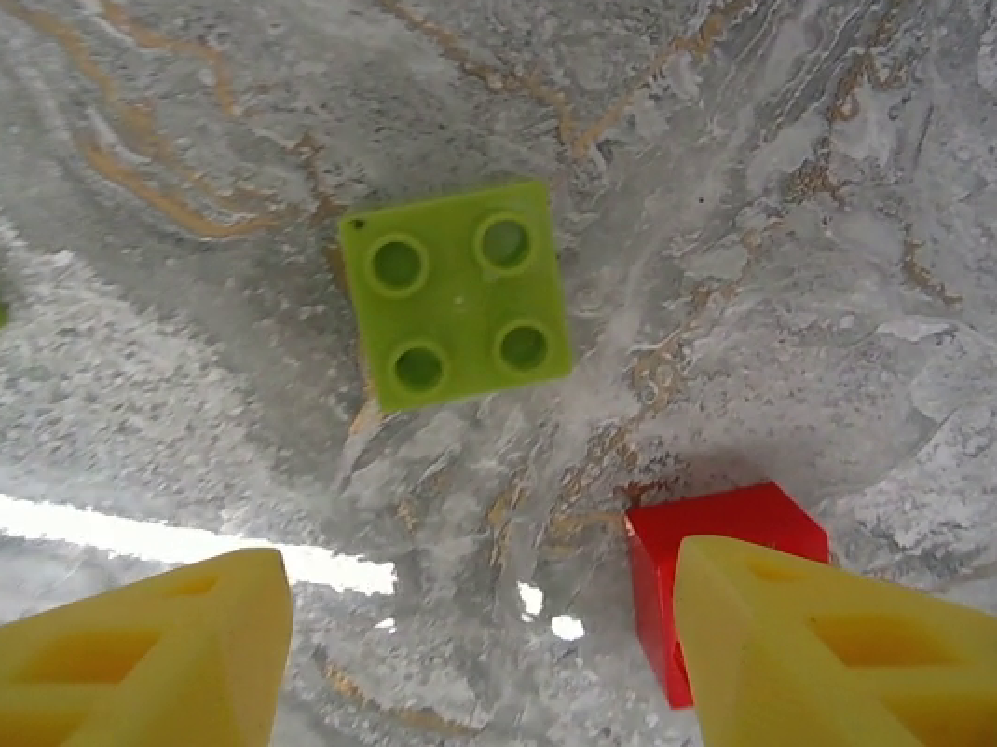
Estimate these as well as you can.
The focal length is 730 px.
Compared with the red brick located at column 740, row 513, the square lime-green brick located at column 455, row 293 sits to the left in the photo.
Gripper direction (vertical, image) to get away from the square lime-green brick located at column 455, row 293: down.
the on-screen vertical direction for getting the square lime-green brick located at column 455, row 293 to the red brick located at column 740, row 513 is down
